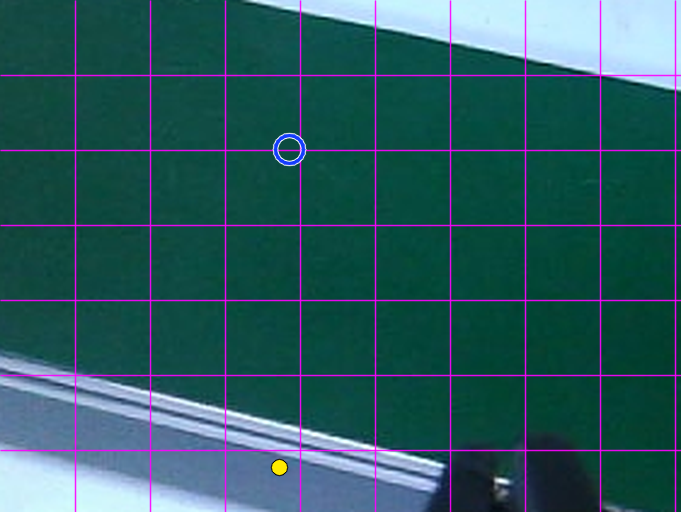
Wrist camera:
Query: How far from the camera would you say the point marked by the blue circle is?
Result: Close to 38.3 centimetres.
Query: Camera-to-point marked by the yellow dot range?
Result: Looks like 40.2 centimetres.
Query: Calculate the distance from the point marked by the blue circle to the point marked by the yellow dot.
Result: About 10.5 centimetres, straight-line.
